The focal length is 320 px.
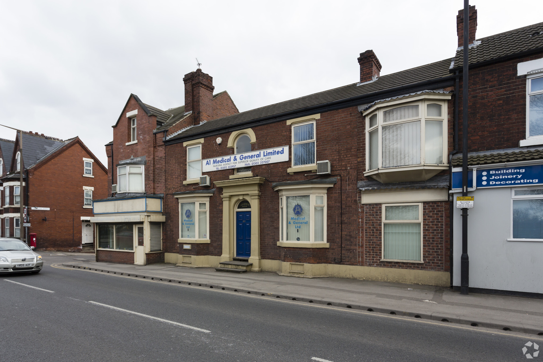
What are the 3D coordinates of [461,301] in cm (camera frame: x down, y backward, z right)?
(308, -823, 486)

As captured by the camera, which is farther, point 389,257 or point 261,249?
point 261,249

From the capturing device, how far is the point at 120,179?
19094 millimetres

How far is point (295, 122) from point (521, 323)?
31.5 ft

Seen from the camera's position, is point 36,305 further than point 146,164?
No

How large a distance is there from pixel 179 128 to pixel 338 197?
10.5m

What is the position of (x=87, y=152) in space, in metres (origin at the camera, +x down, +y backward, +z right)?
(-2.85, -31.80, -18.14)

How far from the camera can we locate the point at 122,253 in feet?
58.7

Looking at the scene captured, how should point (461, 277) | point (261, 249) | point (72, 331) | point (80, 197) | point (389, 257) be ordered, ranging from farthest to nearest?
point (80, 197), point (261, 249), point (389, 257), point (461, 277), point (72, 331)

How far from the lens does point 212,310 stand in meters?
7.65

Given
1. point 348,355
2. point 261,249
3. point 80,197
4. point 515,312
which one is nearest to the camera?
point 348,355

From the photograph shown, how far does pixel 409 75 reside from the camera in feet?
38.4

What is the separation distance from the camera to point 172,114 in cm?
2066

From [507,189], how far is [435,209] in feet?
6.43

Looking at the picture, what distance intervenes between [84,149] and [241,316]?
101ft

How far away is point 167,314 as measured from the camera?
23.4 feet

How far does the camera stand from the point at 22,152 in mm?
26375

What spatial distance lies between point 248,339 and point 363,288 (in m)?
5.30

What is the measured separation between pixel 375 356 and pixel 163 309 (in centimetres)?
498

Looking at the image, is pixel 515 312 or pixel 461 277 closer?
pixel 515 312

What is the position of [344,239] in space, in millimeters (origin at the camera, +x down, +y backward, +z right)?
(2133, -11727, 2674)

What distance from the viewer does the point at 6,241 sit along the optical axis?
46.1 ft

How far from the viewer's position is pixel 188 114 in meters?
18.8
